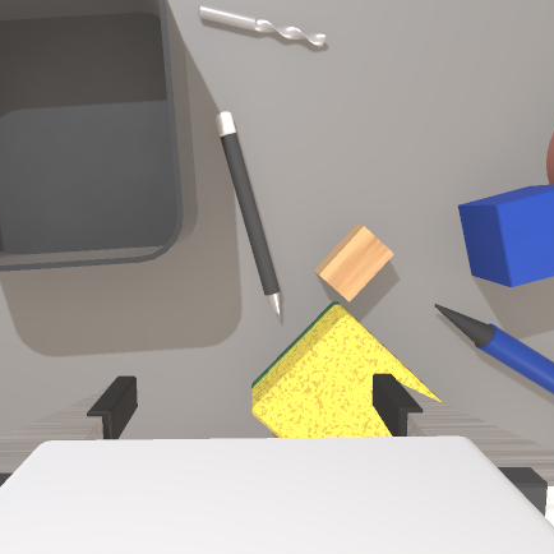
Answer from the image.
dist the block at [354, 262] to the marker at [535, 366]	11.5 centimetres
the bin at [41, 111] camera distance	22.9 centimetres
the cube at [527, 234] depth from viewpoint	21.7 centimetres
the pen at [248, 208] depth estimate	23.8 centimetres
depth of the sponge at [328, 381]	22.7 centimetres
the marker at [535, 366] camera range	25.4 centimetres
distance from camera to the block at [354, 262]	23.7 centimetres
